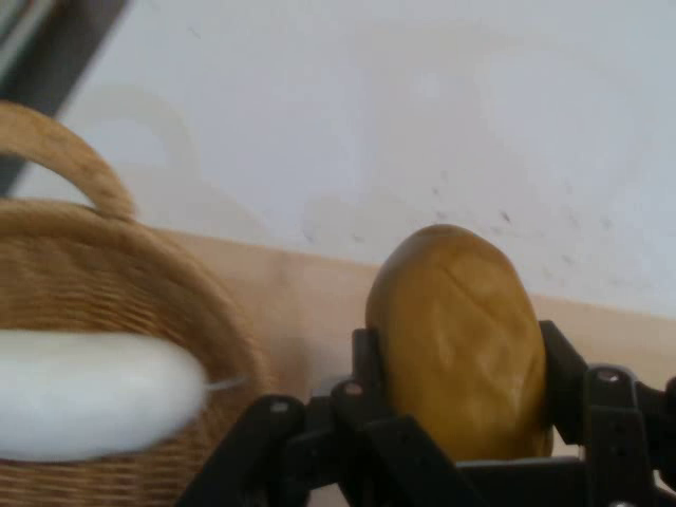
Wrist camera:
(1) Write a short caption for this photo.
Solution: A black robot gripper holds a yellow-brown object beside a woven container with a white item inside.
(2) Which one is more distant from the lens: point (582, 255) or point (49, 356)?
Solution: My answer is point (582, 255).
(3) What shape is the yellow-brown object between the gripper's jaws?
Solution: It is a rounded oval, a bit like an egg or a potato.
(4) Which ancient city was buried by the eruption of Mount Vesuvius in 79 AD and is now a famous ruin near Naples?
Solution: The city was Pompeii.
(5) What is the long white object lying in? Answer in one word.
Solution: Basket
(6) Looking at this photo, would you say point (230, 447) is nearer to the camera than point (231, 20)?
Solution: Yep.
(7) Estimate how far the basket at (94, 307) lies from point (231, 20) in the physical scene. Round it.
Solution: The distance is about 23cm.
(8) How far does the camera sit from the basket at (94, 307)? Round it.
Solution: Approximately 33cm.
